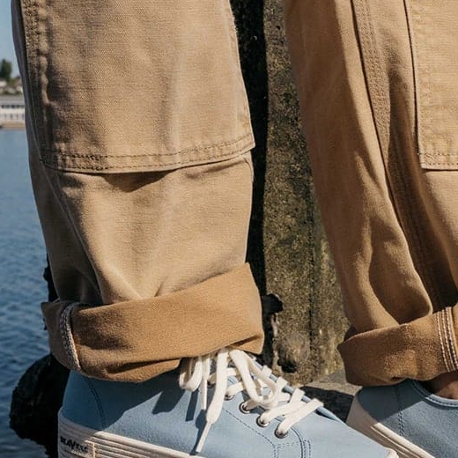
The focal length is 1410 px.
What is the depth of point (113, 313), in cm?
100.7
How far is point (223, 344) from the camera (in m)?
1.052
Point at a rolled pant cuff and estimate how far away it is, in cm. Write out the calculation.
Position in the image: (158, 328)
Opposite edges: (51, 347), (260, 309)
Size in pixels = sqrt((260 - 51)^2 + (347 - 309)^2) = 212 px
Real size ≈ 15.5 cm
Distance = focal length * real size / size in pixels = 1410 * 15.5 / 212 = 103.1 cm
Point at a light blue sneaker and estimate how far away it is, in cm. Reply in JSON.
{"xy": [228, 443], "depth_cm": 105.4}
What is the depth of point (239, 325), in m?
1.062
